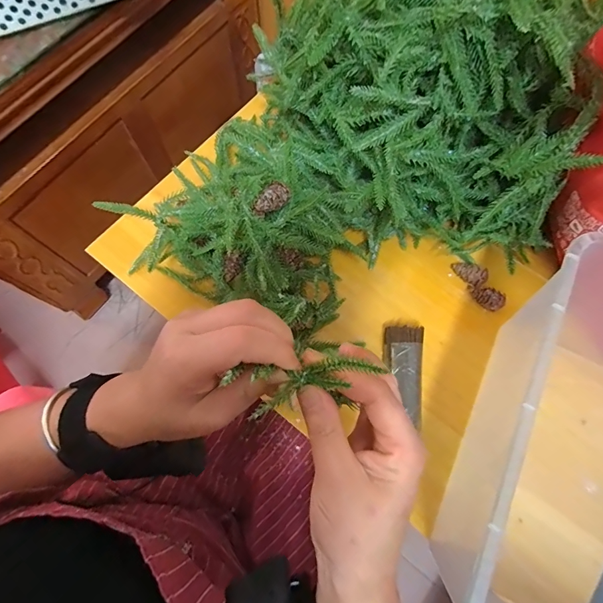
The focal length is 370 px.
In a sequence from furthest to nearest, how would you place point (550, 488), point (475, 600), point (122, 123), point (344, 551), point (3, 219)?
1. point (122, 123)
2. point (3, 219)
3. point (550, 488)
4. point (475, 600)
5. point (344, 551)

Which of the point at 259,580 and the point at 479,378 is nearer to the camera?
the point at 259,580

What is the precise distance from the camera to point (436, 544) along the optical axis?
0.331 meters

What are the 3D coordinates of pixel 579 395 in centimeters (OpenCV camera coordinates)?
(28.1, 9.5, 37.9)

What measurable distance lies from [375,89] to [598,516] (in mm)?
432

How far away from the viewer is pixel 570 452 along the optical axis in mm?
366

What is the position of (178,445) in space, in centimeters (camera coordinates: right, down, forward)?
(-8.7, 10.2, 26.6)

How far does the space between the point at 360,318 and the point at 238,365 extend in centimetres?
24.2

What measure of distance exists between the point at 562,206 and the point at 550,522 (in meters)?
0.294

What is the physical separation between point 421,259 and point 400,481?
0.948ft

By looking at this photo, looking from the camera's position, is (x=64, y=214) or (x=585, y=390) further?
(x=64, y=214)

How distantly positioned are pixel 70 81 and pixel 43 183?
0.570 feet

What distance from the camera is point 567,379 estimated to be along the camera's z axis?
0.384 metres

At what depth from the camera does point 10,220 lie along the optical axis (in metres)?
0.612

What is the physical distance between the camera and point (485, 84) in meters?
0.319

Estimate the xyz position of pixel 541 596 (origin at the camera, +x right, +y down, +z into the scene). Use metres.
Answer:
(0.211, 0.258, 0.329)

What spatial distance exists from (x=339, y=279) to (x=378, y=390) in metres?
0.235

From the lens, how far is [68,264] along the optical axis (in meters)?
0.765

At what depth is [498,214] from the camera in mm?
385

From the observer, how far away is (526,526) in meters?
0.346

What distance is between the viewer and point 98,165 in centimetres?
69.3

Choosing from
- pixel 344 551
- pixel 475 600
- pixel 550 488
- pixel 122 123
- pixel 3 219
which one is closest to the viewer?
pixel 344 551

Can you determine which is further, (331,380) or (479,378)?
(479,378)
